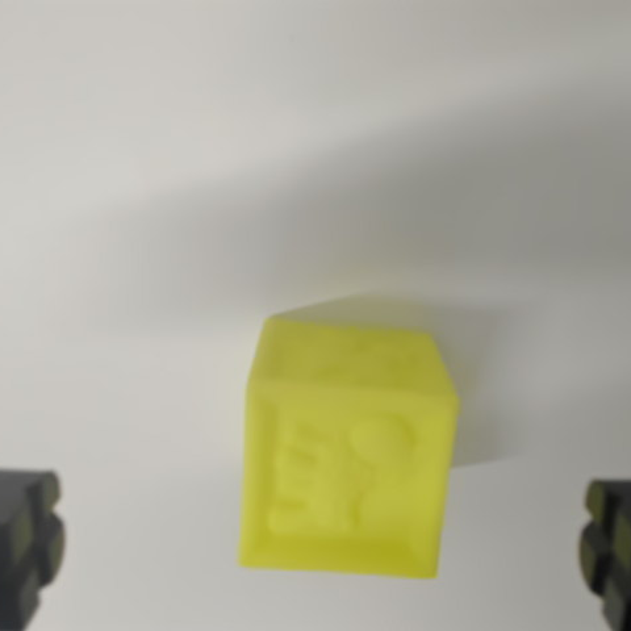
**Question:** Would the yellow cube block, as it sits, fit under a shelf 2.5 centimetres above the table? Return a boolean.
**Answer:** False

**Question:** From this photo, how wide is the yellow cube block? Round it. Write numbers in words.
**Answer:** Five centimetres

